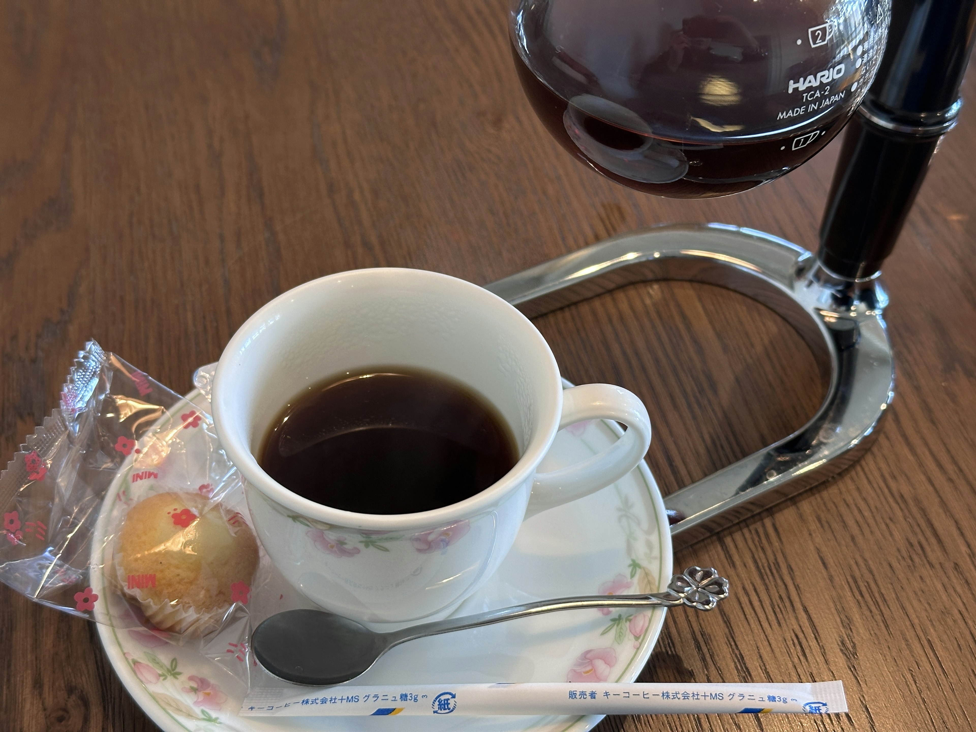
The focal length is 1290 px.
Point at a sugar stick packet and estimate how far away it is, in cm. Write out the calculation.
Position in the image: (543, 701)
Endpoints: (245, 701), (845, 701)
Size in pixels = 845 - 245 = 600 px
Actual size ≈ 13.0 cm
Distance = focal length * actual size / size in pixels = 1290 * 13.0 / 600 = 27.9 cm
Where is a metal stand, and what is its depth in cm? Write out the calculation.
Position in the image: (786, 294)
Endpoints: (604, 241), (868, 443)
Size in pixels = sqrt((868 - 604)^2 + (443 - 241)^2) = 332 px
Actual size ≈ 9.7 cm
Distance = focal length * actual size / size in pixels = 1290 * 9.7 / 332 = 37.7 cm
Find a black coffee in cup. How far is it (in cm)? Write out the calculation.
Position in the image: (389, 443)
Endpoints: (262, 445), (513, 441)
Size in pixels = sqrt((513 - 262)^2 + (445 - 441)^2) = 251 px
Actual size ≈ 6.2 cm
Distance = focal length * actual size / size in pixels = 1290 * 6.2 / 251 = 31.9 cm
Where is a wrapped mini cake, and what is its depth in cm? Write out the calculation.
Position in the image: (184, 560)
Endpoints: (128, 512), (246, 603)
Size in pixels = sqrt((246 - 128)^2 + (603 - 512)^2) = 149 px
Actual size ≈ 3.4 cm
Distance = focal length * actual size / size in pixels = 1290 * 3.4 / 149 = 29.4 cm
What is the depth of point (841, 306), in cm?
37.8
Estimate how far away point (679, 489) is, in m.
0.34
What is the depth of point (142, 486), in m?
0.31
